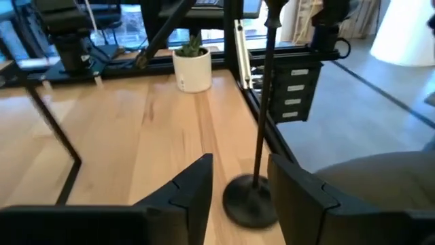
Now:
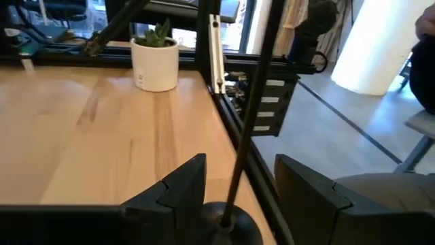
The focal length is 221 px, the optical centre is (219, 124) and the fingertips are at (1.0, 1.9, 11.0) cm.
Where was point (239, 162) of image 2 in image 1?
[258, 147]
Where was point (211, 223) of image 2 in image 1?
[244, 187]
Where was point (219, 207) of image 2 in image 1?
[250, 176]
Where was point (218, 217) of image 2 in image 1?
[250, 182]
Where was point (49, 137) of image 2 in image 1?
[125, 135]
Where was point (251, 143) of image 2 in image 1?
[276, 130]
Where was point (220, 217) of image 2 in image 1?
[251, 182]
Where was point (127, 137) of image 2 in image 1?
[179, 131]
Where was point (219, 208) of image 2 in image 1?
[249, 177]
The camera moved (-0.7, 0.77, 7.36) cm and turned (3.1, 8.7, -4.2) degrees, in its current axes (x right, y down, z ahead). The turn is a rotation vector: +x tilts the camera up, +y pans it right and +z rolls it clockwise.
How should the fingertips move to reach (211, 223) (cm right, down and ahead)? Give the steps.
Same point in image 1: (244, 187)
Lens distortion: small
Corrected for the turn = (244, 187) rotated by (-3.1, -8.7, 4.2) degrees = (205, 200)
Parallax in y = 200 - 223 = -23 px
Pixels from centre = 200 - 124 = 76 px
Depth = (focal length * move down - pixels from centre * move ahead) / parallax = (221 * 0.77 - 76 * 7.36) / (-23) = (170.17 - 559.36) / (-23) = -389.19 / (-23) = 16.9 cm
Right of the camera = (x - centre x) * depth / focal length = (211 - 219) * 16.9 / 221 = -0.6 cm
Down from the camera = (y - centre y) * depth / focal length = (223 - 124) * 16.9 / 221 = 7.6 cm
Offset = (right, down, depth) - fingertips = (-0.6, 7.6, 16.9) - (1.0, 1.9, 11.0) = (-1.6, 5.7, 5.9) cm
Would closing now pinch that exact spot? no
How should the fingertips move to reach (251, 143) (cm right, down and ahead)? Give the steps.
Same point in image 1: (276, 130)
Lens distortion: small
Corrected for the turn = (276, 130) rotated by (-3.1, -8.7, 4.2) degrees = (240, 145)
Parallax in x = 240 - 251 = -11 px
Pixels from centre = 240 - 219 = 21 px
Depth = (focal length * move right - pixels from centre * move ahead) / parallax = (221 * (-0.7) - 21 * 7.36) / (-11) = (-154.7 - 154.56) / (-11) = -309.26 / (-11) = 28.1 cm
Right of the camera = (x - centre x) * depth / focal length = (251 - 219) * 28.1 / 221 = 4.1 cm
Down from the camera = (y - centre y) * depth / focal length = (143 - 124) * 28.1 / 221 = 2.4 cm
Offset = (right, down, depth) - fingertips = (4.1, 2.4, 28.1) - (1.0, 1.9, 11.0) = (3.1, 0.5, 17.1) cm
Would closing now pinch that exact spot? no
